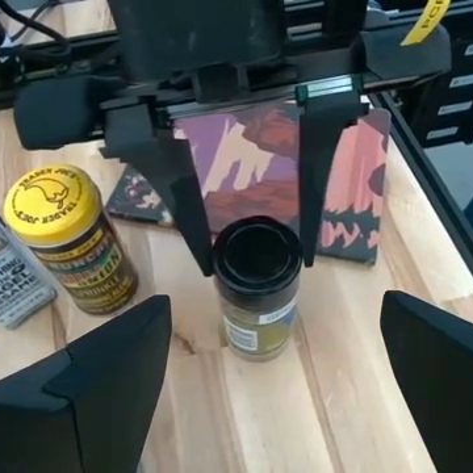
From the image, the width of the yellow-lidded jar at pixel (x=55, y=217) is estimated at 5 cm.
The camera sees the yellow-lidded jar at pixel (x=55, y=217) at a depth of 22 cm.
